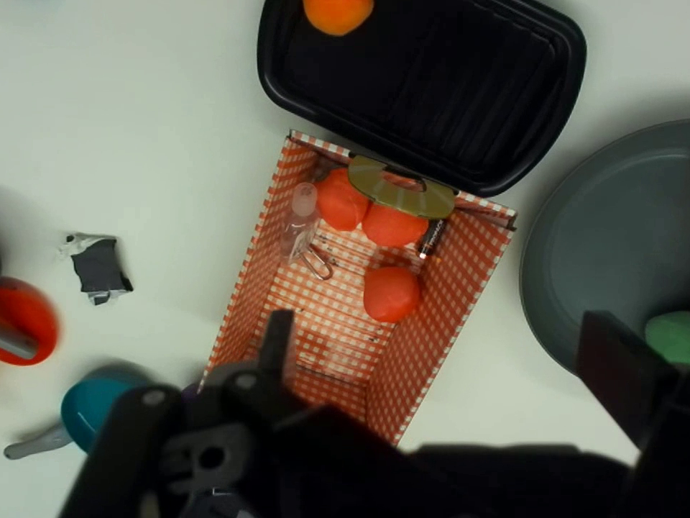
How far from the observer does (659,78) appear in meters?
0.438

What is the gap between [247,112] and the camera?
0.471 m

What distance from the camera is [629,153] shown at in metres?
0.443

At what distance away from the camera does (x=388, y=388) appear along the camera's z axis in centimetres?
50.1

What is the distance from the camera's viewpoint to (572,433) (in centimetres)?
56.5

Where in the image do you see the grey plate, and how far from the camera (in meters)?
(604, 216), 0.474 meters

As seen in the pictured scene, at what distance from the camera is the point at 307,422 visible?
93mm

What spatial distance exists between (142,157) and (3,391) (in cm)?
34.2

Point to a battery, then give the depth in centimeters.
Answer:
[432, 237], 48.0 centimeters

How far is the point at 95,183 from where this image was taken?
50.5cm

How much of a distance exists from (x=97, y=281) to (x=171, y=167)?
0.478 ft

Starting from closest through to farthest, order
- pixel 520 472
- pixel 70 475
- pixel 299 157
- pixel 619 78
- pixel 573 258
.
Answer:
pixel 520 472 < pixel 299 157 < pixel 619 78 < pixel 573 258 < pixel 70 475

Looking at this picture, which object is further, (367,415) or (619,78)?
(367,415)

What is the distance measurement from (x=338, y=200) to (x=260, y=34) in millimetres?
149

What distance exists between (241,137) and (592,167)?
1.000ft

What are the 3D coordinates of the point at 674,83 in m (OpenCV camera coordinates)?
(0.269, -0.143, 0.439)

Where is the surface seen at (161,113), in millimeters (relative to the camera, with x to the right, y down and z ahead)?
(-167, -133, 477)

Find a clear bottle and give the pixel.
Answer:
[301,223]

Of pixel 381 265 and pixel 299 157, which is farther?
pixel 381 265

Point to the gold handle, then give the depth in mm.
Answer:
(374, 179), 366 mm

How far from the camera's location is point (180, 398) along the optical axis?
0.110 metres
